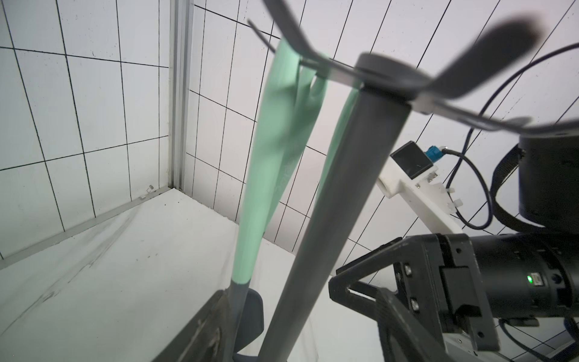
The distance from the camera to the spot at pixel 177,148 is 57.7 cm.
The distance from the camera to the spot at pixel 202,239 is 46.4 cm.
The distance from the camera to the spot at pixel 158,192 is 53.3 cm.
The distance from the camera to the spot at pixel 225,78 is 46.5 cm.
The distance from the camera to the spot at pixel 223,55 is 44.8 cm.
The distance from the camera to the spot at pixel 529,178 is 14.7 cm.
